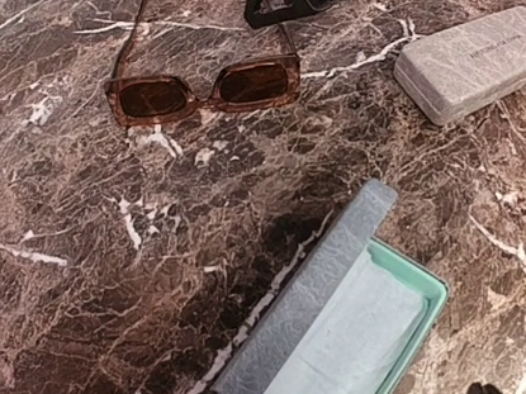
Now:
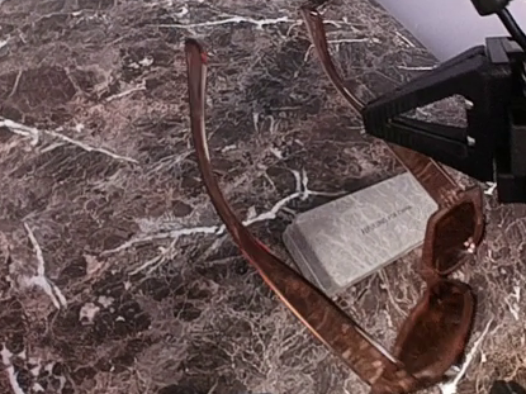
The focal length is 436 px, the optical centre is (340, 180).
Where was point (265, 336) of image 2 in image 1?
[382, 163]
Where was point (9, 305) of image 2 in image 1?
[128, 162]
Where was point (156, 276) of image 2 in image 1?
[269, 118]
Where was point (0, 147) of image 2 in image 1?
[114, 43]
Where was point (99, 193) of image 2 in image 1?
[210, 58]
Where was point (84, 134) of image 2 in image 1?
[191, 18]
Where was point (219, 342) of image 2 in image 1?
[335, 171]
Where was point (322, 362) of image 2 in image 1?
[444, 187]
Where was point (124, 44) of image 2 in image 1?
out of view
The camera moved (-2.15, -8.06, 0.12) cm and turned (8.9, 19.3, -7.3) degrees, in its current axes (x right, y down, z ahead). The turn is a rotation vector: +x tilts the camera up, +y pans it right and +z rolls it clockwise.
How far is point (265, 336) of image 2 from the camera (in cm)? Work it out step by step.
Same point in image 1: (382, 163)
Lens distortion: too large to triangulate
Estimated depth ≈ 30.0 cm
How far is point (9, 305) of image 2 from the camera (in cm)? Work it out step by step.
Same point in image 1: (128, 162)
Lens distortion: too large to triangulate
Estimated depth ≈ 22.2 cm
